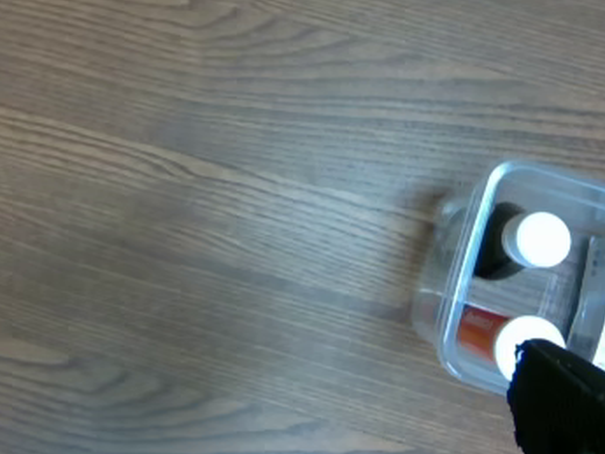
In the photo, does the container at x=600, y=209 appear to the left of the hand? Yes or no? No
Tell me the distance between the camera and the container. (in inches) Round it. 14 inches
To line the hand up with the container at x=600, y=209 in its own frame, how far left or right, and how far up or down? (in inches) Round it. 9 inches right and 5 inches down
